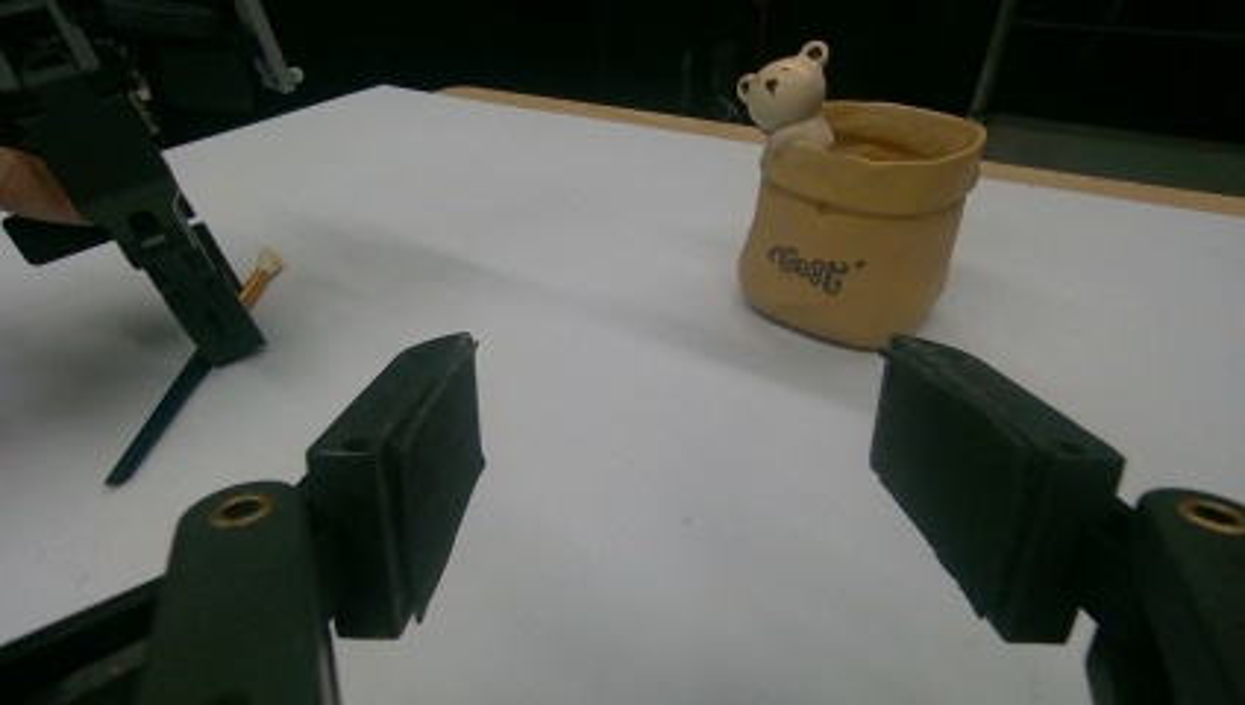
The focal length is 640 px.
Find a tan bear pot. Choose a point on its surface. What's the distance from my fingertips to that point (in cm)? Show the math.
Where the fingertips would meet: at (672, 389), depth ≈ 11.2 cm
Tan bear pot: at (844, 259), depth ≈ 23.2 cm
Ahead = object depth − fingertip depth = 23.2 − 11.2 = 12.0 cm
Right of the fingertips ≈ 7.2 cm
Down from the fingertips ≈ -4.0 cm
Total distance = √(ahead² + right² + down²) = √(12.0² + 7.2² + (-4.0)²) = 14.6 cm
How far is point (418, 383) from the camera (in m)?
0.081
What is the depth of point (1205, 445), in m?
0.204
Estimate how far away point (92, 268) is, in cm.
34.6
